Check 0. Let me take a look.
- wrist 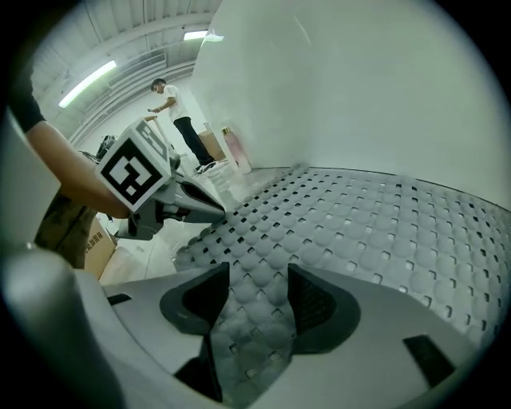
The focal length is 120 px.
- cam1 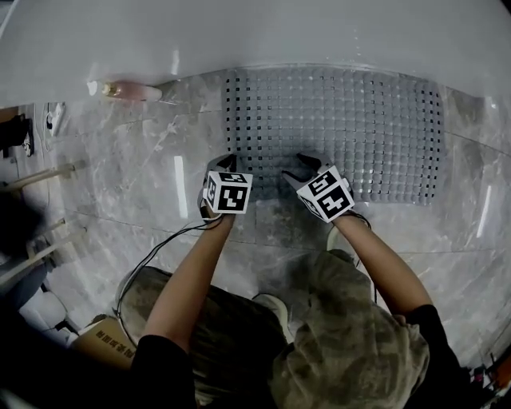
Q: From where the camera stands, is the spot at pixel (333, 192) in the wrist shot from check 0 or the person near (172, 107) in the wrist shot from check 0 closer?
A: The spot at pixel (333, 192) in the wrist shot from check 0 is closest.
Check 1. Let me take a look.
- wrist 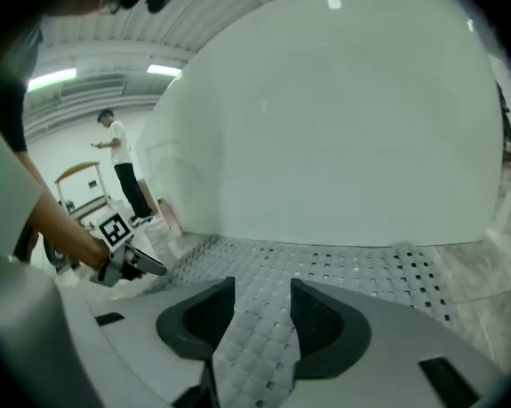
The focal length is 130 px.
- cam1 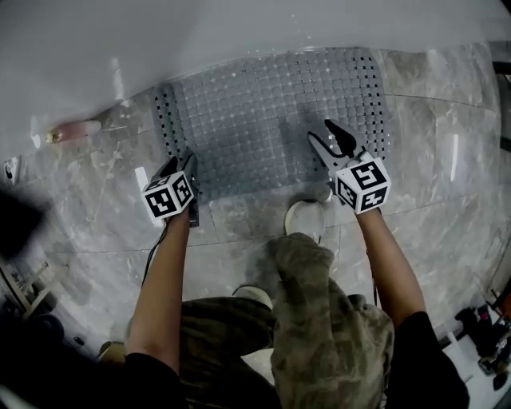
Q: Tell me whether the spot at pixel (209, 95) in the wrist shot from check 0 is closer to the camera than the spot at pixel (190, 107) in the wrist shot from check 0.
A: Yes.
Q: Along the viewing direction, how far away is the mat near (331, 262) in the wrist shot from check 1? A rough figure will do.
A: Roughly 9 inches from the viewpoint.
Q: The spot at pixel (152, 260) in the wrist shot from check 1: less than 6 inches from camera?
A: No.
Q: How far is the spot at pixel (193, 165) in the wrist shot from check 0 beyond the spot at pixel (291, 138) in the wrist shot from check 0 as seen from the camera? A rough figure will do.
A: 78 inches behind.
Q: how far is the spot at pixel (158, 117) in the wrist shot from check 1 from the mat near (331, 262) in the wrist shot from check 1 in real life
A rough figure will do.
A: About 27 inches apart.
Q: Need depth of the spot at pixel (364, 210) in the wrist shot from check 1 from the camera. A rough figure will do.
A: I'd estimate 8 inches.
